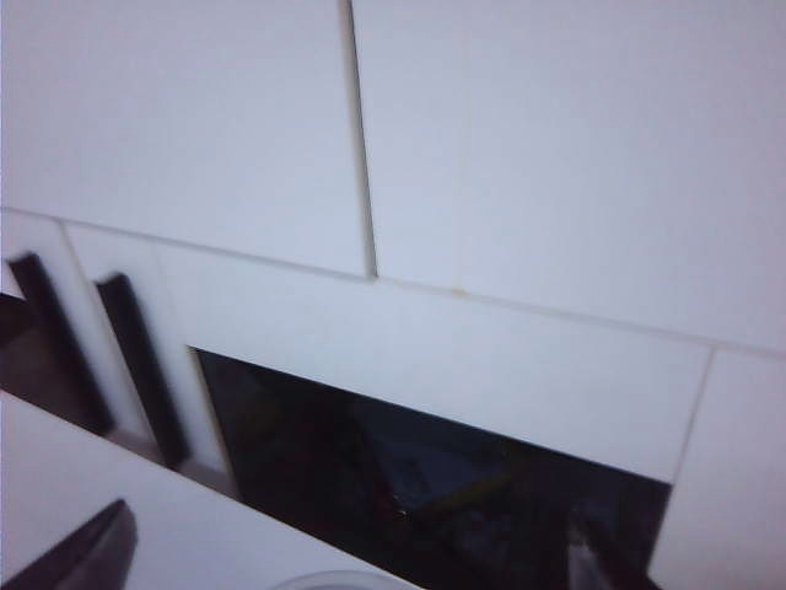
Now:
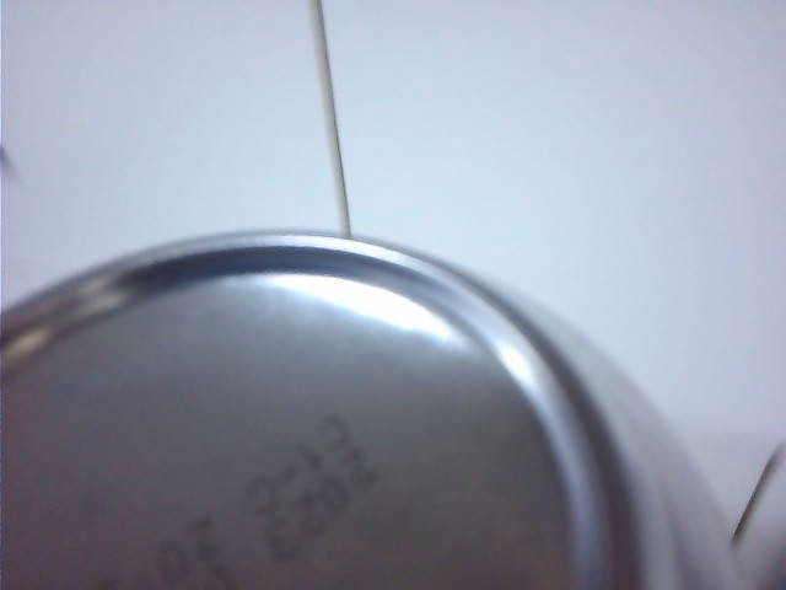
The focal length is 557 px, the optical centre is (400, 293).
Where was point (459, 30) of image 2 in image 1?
out of view
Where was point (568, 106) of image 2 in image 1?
out of view
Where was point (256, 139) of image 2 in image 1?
out of view
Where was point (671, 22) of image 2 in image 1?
out of view
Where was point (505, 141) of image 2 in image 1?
out of view
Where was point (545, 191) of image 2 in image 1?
out of view
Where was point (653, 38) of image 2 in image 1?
out of view
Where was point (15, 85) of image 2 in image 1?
out of view
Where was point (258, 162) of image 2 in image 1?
out of view
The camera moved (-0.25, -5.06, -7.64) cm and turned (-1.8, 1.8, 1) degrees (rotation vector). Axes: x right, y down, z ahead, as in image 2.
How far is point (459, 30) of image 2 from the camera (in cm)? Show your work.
Same point in image 1: out of view, so can't triangulate
Estimated depth: about 19.5 cm
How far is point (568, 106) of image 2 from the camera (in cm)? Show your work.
Same point in image 1: out of view, so can't triangulate
Estimated depth: about 19.5 cm
